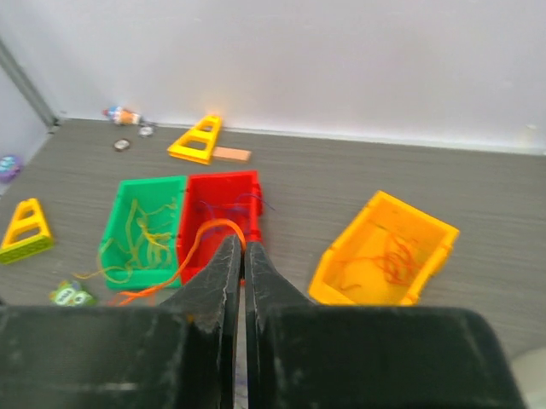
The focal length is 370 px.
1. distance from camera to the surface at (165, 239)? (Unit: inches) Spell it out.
twenty-five inches
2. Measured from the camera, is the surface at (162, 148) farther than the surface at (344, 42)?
yes
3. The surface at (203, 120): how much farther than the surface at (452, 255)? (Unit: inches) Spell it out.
nine inches
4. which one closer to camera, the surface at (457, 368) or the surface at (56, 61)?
the surface at (457, 368)
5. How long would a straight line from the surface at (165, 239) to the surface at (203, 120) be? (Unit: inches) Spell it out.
twelve inches
